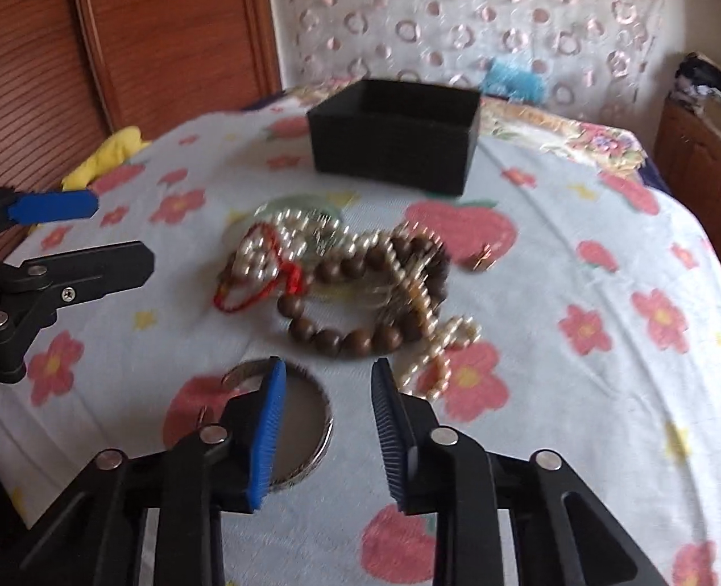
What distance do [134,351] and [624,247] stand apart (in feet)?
1.120

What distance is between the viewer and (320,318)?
0.179 m

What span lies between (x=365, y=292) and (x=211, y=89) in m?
1.167

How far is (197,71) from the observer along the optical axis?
34.78 inches

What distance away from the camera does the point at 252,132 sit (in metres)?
0.370

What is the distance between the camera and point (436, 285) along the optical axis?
0.582ft

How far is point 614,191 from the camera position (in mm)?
270

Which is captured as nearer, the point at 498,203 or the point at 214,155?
the point at 498,203

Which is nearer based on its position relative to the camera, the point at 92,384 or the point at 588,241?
the point at 92,384

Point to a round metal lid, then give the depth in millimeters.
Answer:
(299, 423), 142 millimeters

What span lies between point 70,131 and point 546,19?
2.177 meters

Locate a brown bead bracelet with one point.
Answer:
(349, 339)

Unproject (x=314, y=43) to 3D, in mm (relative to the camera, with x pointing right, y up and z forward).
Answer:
(-262, 1601, 1823)

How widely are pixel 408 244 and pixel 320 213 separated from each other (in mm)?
81

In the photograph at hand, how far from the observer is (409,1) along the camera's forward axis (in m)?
1.457

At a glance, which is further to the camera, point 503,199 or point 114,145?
point 114,145

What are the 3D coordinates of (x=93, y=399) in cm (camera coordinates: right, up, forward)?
(-14.2, -6.0, 14.2)

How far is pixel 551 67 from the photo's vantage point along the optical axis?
1449mm

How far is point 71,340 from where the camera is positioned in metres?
0.167
